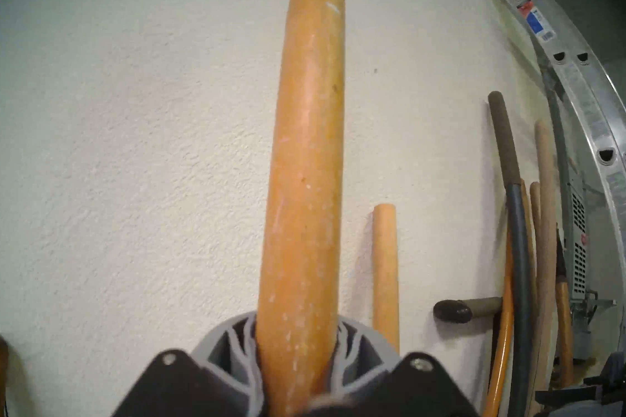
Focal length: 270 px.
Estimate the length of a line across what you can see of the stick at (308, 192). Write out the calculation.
Physical size ≈ 2.9 cm
Edge pixels: (268, 191), (341, 194)
Size in pixels = √((341 − 268)² + (194 − 191)²) = 73 px
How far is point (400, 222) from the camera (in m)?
0.40
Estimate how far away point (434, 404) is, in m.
0.06
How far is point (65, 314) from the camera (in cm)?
20.7
